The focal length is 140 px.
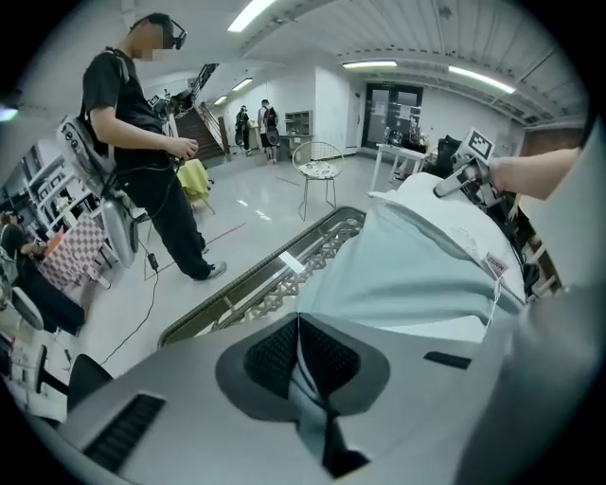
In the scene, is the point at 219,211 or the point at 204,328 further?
the point at 219,211

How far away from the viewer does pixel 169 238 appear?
0.607m

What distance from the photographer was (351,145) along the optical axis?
4.152 metres

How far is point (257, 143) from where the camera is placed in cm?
401.7

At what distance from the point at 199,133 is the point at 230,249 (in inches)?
229.61

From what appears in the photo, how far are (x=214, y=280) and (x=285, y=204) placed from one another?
1.260m

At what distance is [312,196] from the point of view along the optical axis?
1.999 meters

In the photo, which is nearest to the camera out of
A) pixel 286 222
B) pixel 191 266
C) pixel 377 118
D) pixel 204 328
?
pixel 204 328

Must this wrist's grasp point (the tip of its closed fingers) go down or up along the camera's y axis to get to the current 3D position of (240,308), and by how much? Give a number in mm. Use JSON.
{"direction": "down", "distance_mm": 70}

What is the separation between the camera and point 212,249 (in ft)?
4.149

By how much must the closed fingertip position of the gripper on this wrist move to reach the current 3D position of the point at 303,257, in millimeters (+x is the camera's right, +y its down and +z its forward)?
(2, -19, 224)

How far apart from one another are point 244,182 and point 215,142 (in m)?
3.670

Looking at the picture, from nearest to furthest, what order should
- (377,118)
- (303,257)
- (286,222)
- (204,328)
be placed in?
(204,328), (303,257), (286,222), (377,118)

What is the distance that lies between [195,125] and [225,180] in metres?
4.135

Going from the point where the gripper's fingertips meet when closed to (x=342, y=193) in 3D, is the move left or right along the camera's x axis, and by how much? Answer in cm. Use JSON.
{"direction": "right", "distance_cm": 64.6}

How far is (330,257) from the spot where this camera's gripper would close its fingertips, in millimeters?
235

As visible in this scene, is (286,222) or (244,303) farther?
(286,222)

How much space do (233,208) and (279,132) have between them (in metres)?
3.252

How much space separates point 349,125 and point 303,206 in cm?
400.2

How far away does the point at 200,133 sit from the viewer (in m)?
3.923

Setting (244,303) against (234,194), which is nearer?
(244,303)

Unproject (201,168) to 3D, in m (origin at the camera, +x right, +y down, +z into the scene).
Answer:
(-1.110, -0.845, 1.322)

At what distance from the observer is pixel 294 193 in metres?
2.085

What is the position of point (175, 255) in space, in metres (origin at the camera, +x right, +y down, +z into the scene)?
(-0.722, 0.074, 0.679)

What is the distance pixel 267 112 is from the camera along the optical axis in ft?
8.551

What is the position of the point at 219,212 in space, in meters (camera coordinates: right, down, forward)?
(-1.079, -0.404, 1.760)

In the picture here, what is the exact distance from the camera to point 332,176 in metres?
1.279
